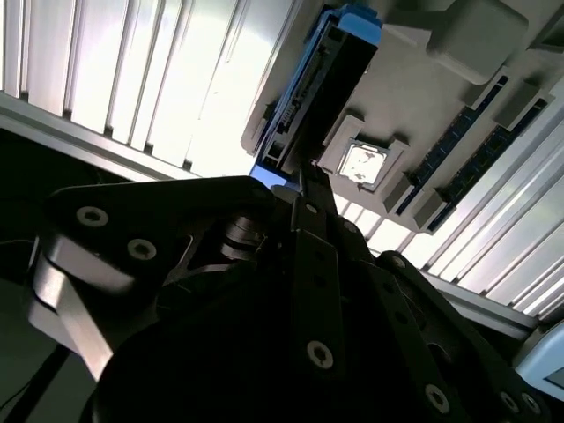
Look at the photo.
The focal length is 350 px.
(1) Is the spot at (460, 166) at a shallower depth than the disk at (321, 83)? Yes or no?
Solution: No
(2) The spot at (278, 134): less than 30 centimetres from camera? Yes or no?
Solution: Yes
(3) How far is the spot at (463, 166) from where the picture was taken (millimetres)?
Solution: 316 millimetres
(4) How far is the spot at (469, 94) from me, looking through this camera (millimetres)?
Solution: 277 millimetres
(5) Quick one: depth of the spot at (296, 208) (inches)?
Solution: 4.6 inches
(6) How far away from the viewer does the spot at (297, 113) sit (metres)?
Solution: 0.155 metres
